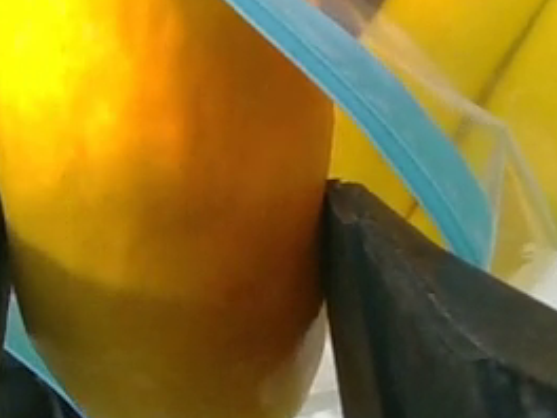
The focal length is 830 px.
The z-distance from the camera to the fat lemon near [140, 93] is 10 centimetres.
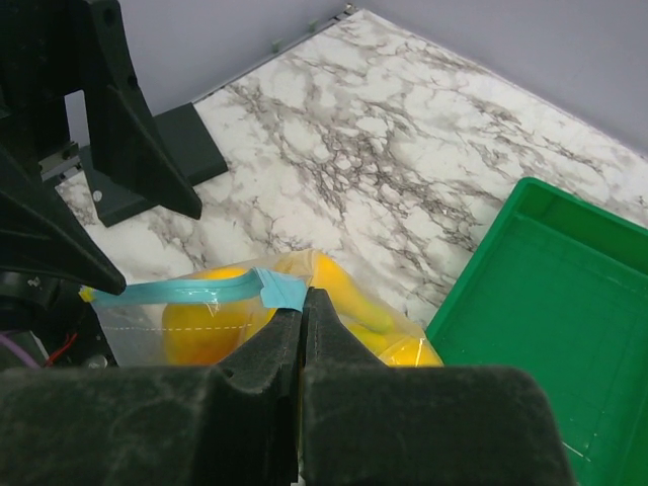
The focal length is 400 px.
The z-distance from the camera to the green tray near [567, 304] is 49 centimetres.
